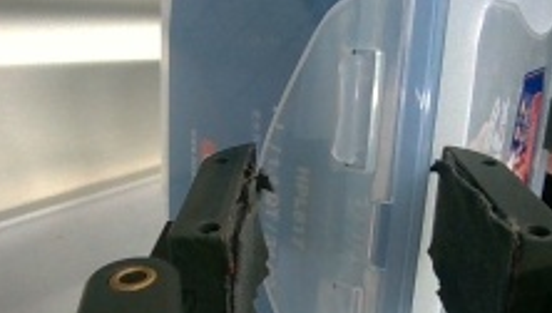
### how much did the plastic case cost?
i can't tell its price from the photo.

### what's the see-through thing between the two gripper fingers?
a clear plastic case

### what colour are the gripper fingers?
they're black.

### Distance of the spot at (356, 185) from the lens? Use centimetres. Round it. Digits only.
11

